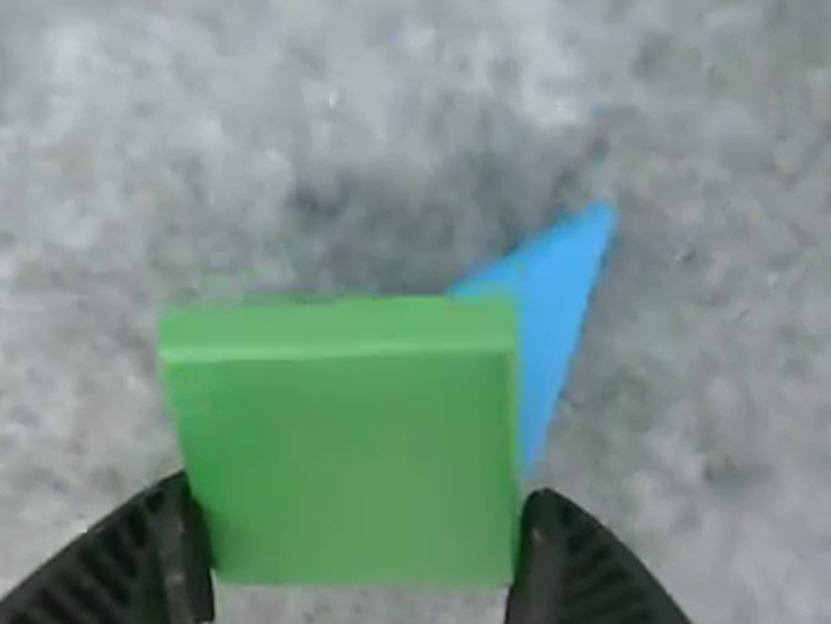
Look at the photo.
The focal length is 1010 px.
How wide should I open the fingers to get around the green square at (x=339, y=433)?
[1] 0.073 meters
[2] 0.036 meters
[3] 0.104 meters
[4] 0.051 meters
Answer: 2
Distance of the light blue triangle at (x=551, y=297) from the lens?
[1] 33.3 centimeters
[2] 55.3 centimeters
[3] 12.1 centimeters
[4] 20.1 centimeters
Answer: 3
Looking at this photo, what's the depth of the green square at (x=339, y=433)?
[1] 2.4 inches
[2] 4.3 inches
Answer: 2
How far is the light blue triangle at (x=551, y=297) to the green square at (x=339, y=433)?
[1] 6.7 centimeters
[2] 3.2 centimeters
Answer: 2
